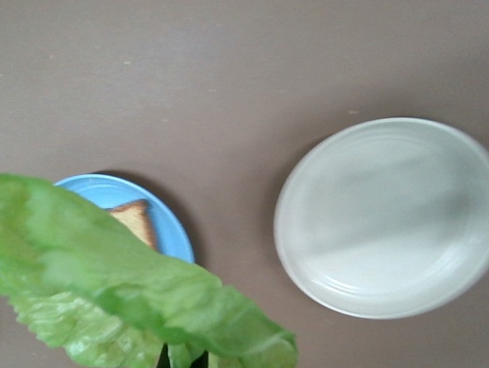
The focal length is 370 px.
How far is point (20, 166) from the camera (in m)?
0.413
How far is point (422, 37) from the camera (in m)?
0.306
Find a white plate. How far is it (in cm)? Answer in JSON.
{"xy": [390, 217], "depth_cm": 36.2}
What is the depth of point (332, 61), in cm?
32.3
